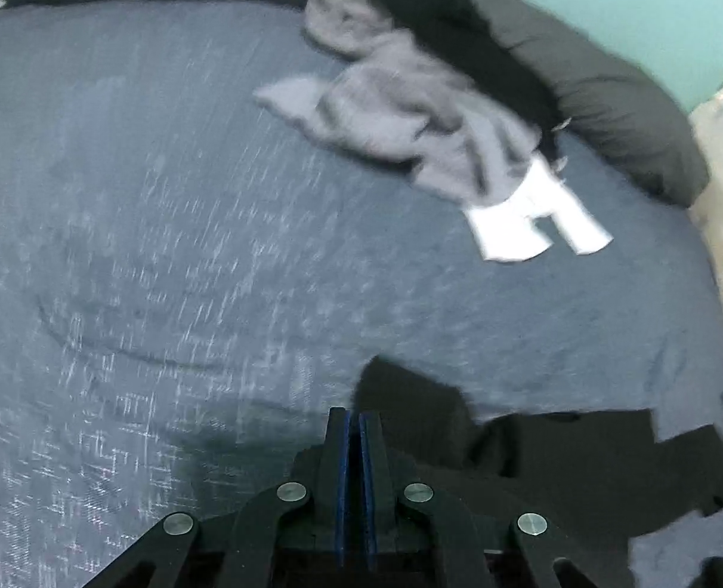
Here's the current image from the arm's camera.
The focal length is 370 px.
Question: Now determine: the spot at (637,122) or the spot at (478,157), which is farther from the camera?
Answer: The spot at (637,122)

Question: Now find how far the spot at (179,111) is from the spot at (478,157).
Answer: ~30.9 cm

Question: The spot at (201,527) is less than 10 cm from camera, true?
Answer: Yes

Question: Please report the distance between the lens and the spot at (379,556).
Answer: ~5.7 cm

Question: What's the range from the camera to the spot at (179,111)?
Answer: ~28.7 cm

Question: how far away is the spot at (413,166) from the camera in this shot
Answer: ~33.4 cm

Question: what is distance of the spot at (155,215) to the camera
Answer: ~22.7 cm

